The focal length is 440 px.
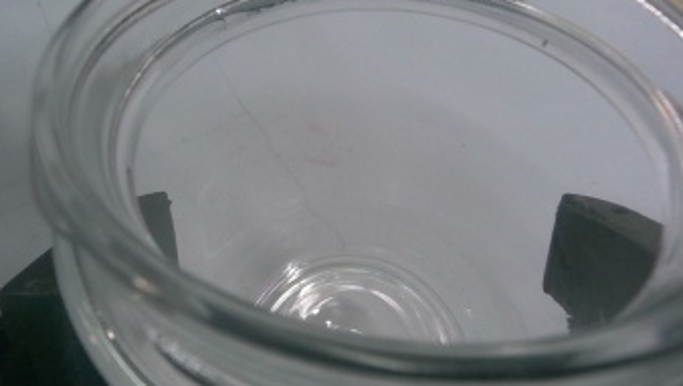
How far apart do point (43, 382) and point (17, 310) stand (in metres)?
0.011

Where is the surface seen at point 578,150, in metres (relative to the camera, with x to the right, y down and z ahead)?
(0.149, -0.027, 0.283)

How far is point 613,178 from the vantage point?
0.893 ft

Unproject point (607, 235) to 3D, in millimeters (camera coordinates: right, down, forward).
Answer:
(48, 8, 81)

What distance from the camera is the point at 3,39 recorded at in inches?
12.52

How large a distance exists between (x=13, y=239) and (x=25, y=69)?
0.492 ft

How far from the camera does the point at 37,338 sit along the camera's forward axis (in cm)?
5.8

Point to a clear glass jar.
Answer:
(378, 197)

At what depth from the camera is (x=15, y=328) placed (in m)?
0.057

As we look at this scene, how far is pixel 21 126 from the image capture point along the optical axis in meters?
0.265

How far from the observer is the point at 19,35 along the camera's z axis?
321mm

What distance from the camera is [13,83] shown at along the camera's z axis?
0.288 m

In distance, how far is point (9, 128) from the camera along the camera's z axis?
26.3 cm
